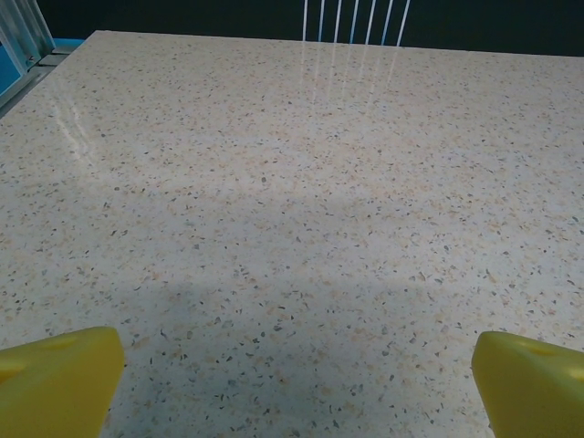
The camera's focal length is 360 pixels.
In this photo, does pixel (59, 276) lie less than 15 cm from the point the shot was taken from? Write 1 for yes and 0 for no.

0

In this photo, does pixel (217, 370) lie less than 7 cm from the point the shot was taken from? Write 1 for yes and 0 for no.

0

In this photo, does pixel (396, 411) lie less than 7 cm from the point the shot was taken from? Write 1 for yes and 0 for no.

0

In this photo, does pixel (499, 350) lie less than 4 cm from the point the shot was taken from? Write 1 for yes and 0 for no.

0

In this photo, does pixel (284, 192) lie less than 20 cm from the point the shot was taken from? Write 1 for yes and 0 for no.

0

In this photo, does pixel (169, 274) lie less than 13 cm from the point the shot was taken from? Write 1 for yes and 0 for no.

0

